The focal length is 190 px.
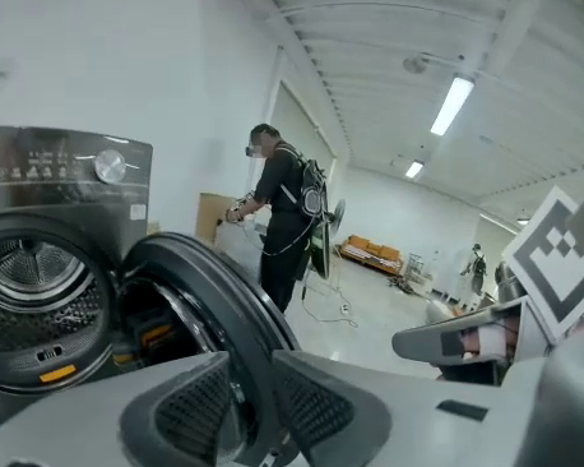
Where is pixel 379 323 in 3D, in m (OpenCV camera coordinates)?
(1.186, 1.131, 2.340)

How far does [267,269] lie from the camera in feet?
4.662

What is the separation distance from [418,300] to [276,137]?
435.9 cm

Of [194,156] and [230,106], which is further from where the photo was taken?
[230,106]

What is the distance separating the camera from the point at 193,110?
111.1 centimetres

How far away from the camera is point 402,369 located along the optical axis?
5.140ft

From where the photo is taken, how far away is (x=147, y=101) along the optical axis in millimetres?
807

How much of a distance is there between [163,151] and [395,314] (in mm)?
3467

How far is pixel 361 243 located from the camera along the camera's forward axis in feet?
17.509

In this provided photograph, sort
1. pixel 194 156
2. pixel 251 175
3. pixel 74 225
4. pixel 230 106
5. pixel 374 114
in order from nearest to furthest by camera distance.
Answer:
pixel 74 225 → pixel 194 156 → pixel 230 106 → pixel 251 175 → pixel 374 114

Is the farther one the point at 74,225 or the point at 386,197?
the point at 386,197

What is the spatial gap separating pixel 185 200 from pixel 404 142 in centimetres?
401.1

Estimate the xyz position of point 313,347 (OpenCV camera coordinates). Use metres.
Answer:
(0.216, 0.973, 1.512)

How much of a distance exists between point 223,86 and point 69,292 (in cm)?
164.8

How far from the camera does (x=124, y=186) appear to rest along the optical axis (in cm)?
30.5

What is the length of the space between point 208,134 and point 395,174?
5024 millimetres

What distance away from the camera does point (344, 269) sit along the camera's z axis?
430.1 centimetres

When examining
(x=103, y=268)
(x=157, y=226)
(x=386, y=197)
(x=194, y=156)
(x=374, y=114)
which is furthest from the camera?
(x=386, y=197)

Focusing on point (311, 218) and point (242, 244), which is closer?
point (311, 218)

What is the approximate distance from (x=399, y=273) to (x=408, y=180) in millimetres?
2466

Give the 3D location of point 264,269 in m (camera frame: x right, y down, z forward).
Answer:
(-0.204, 0.277, 1.441)

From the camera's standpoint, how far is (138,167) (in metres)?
0.327

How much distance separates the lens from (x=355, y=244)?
538.8cm
